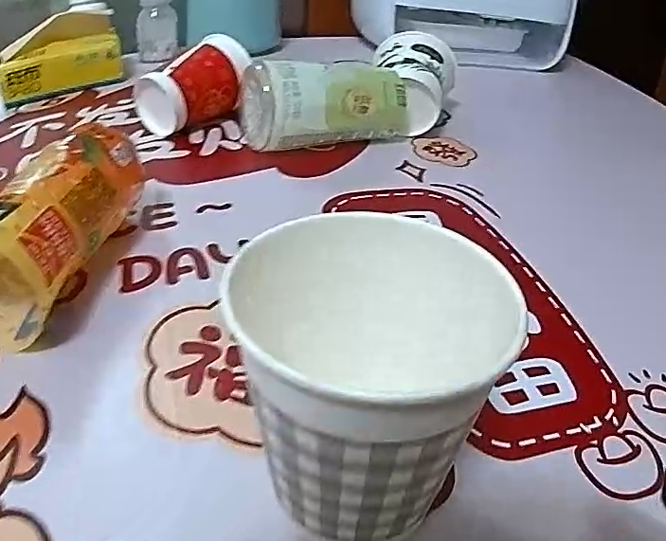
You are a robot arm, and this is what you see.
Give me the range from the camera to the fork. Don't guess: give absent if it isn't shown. absent
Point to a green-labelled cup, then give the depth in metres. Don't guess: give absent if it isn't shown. (335, 101), 0.388 meters
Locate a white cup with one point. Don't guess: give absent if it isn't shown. (416, 59)
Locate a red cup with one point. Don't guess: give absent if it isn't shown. (193, 82)
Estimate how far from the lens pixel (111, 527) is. 0.169 meters.
